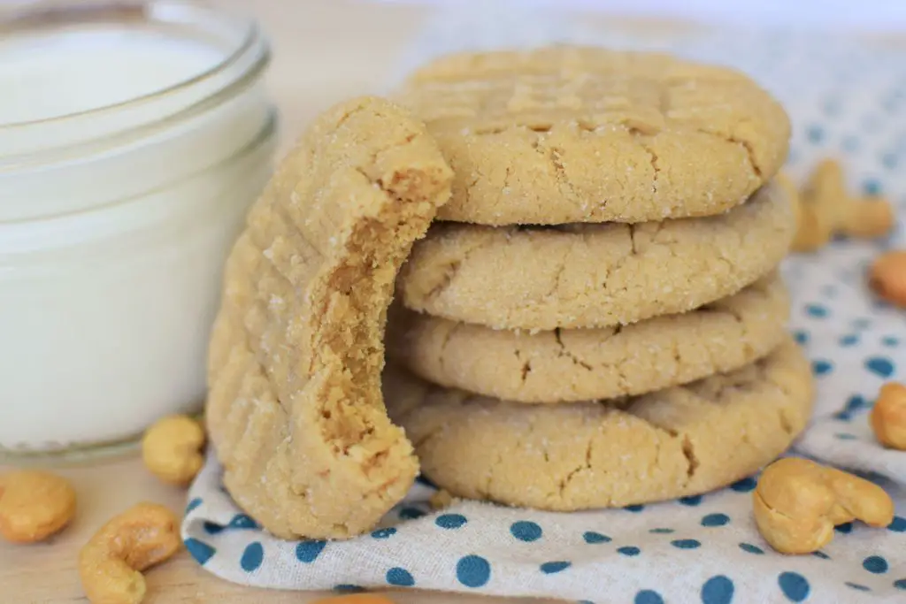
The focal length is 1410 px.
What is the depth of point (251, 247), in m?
0.250
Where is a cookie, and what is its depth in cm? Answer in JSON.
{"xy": [323, 326], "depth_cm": 22.3}
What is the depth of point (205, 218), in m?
0.268
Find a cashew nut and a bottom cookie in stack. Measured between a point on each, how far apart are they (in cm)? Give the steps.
Cashew nut: at (814, 504), depth ≈ 22.4 cm
Bottom cookie in stack: at (605, 439), depth ≈ 24.1 cm
Gap across the image ≈ 3.3 cm
Depth gap = 24.1 − 22.4 = 1.7 cm
Distance = √(gap across the image² + depth gap²) = √(3.3² + 1.7²) = 3.7 cm
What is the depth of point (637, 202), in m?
0.226
